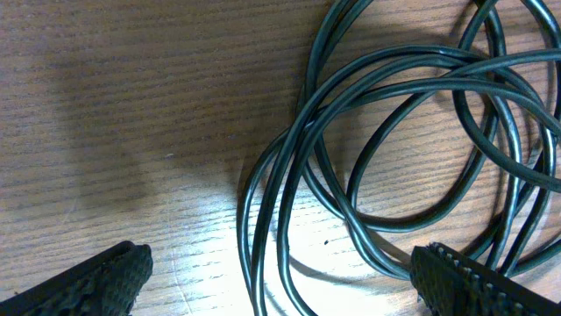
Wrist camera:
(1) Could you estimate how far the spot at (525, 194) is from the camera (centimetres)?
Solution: 14.7
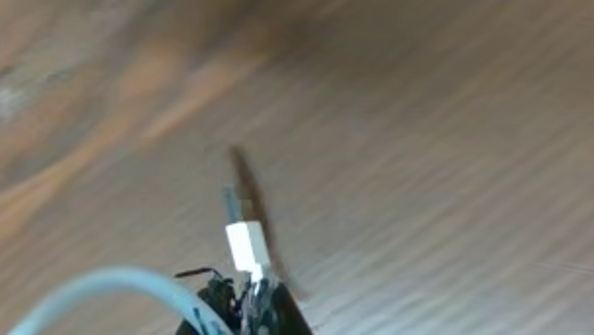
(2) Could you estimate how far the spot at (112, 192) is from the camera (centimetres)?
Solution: 21.4
